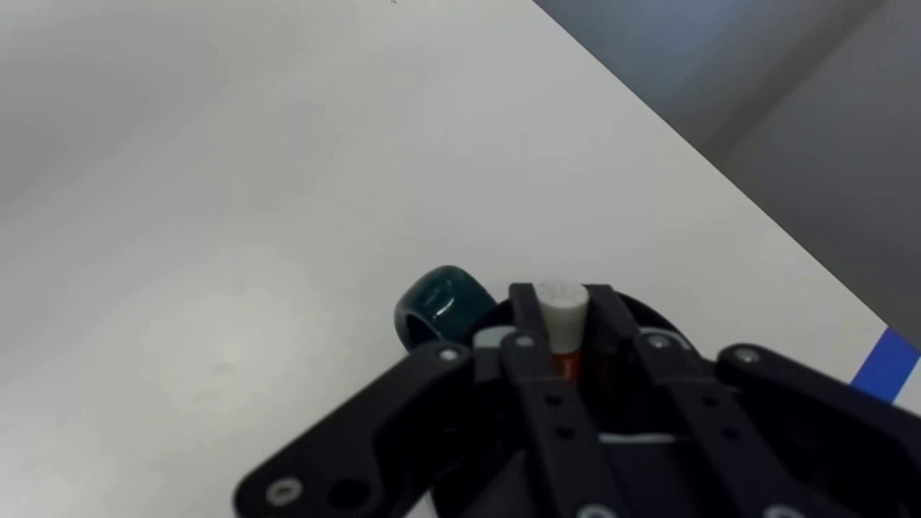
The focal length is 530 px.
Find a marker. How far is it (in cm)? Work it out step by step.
Location: (561, 293)
Edge pixels: (559, 280), (579, 363)
Size in pixels = sqrt((579 - 559)**2 + (363 - 280)**2) = 85 px
Real size ~ 2.8 cm
Distance from the camera = focal length * real size / size in pixels = 530 * 2.8 / 85 = 17.5 cm
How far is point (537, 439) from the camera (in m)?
0.087
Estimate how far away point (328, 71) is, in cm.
31.5
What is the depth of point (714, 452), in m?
0.083
